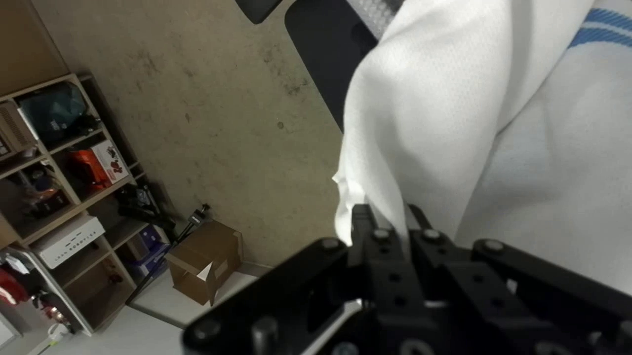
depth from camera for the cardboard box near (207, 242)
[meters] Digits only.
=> 2.137
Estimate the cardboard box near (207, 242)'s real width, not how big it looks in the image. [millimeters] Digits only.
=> 349
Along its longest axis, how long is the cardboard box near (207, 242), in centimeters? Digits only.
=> 49.1
